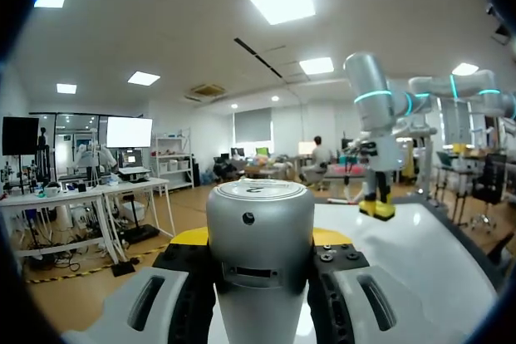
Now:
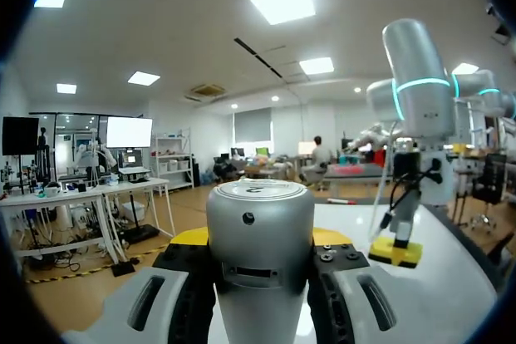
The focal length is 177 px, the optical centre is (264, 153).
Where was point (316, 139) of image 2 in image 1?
[316, 139]
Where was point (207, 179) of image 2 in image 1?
[207, 179]
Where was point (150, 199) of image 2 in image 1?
[150, 198]
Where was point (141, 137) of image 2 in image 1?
[141, 137]
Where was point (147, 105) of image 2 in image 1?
[147, 105]
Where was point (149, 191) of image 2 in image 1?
[149, 191]
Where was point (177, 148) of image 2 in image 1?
[177, 148]
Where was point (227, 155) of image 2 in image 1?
[227, 155]
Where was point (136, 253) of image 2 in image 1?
[136, 253]
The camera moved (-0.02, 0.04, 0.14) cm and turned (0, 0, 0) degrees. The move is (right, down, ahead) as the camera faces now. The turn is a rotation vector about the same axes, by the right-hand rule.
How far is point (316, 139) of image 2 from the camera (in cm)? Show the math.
In image 1: (316, 139)
Lens distortion: small
Without the rotation = (316, 139) rotated by (0, 0, 0) degrees = (316, 139)
Parallax in x = 316 - 316 = 0 px, too small to triangulate
Depth by eye ≈ 399.8 cm
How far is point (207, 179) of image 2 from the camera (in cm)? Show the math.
In image 1: (207, 179)
Lens distortion: small
Without the rotation = (207, 179) rotated by (0, 0, 0) degrees = (207, 179)
Parallax in x = 207 - 207 = 0 px, too small to triangulate
Depth by eye ≈ 533.1 cm
